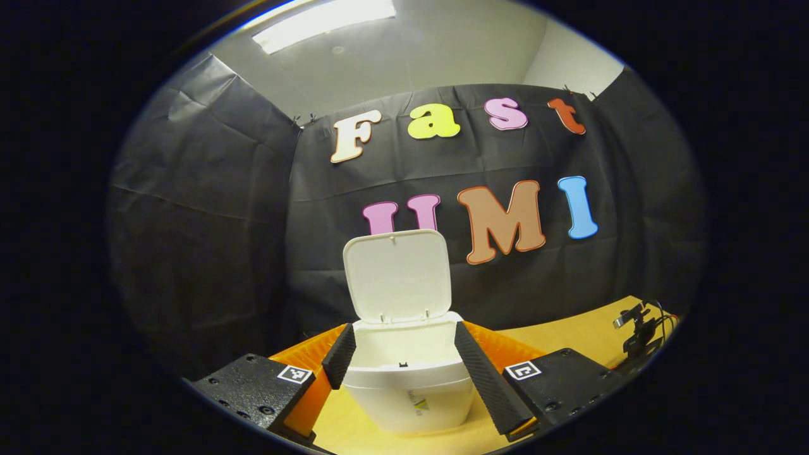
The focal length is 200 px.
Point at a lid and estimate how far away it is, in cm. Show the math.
Position in the image: (397, 261)
Opposite edges: (347, 283), (449, 270)
Size in pixels = √((449 − 347)² + (283 − 270)²) = 103 px
Physical size ≈ 18.4 cm
Distance = focal length × physical size / size in pixels = 200 × 18.4 / 103 = 35.7 cm
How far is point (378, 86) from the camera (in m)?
1.050
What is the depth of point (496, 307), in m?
0.633
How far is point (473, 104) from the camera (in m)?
0.676
